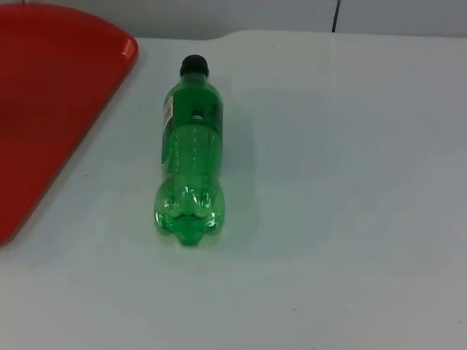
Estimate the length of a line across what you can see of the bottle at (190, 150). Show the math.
Physical size ~ 5.5 cm
Edges: (162, 150), (222, 150)
Size in pixels = 222 - 162 = 60 px
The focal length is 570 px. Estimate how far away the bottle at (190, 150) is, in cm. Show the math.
Depth = focal length * physical size / size in pixels = 570 * 5.5 / 60 = 52.2 cm
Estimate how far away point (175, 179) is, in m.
0.49
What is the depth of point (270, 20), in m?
0.72
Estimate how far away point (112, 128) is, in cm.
61.8
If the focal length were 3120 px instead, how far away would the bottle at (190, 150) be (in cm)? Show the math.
Depth = focal length * physical size / size in pixels = 3120 * 5.5 / 60 = 286.0 cm
